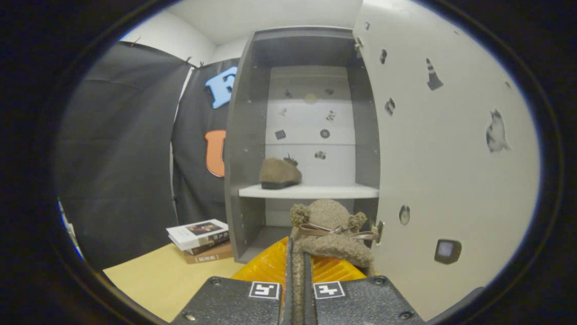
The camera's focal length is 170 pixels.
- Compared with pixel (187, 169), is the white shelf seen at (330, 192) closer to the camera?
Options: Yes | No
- Yes
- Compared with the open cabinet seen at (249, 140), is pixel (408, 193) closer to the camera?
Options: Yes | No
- Yes
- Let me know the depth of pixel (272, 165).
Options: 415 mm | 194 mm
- 415 mm
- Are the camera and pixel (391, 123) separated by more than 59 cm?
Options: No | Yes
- No
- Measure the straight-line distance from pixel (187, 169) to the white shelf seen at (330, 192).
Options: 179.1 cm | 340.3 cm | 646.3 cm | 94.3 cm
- 94.3 cm
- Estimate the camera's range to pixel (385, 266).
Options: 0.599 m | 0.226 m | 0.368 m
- 0.226 m
